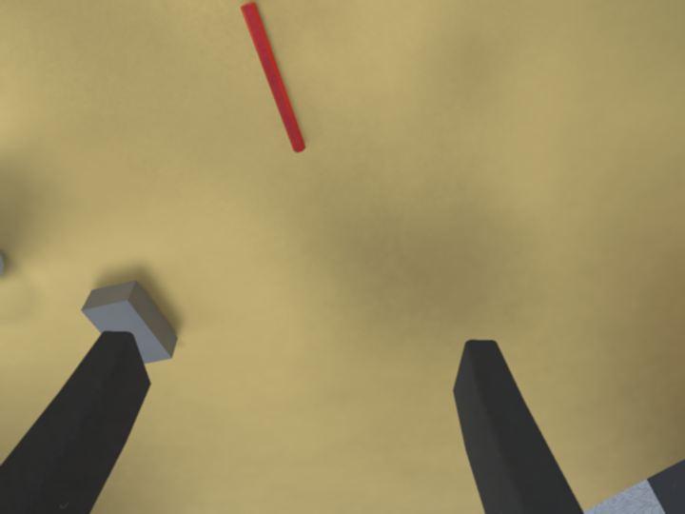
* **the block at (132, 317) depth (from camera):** 13.1 inches
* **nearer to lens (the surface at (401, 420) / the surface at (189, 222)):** the surface at (189, 222)
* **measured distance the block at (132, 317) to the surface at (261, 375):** 5.1 inches
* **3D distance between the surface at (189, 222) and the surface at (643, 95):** 11.1 inches
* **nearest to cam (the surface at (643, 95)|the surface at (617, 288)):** the surface at (643, 95)
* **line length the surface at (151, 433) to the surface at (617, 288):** 17.4 inches
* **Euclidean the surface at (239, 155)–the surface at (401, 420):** 12.6 inches
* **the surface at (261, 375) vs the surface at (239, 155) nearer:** the surface at (239, 155)
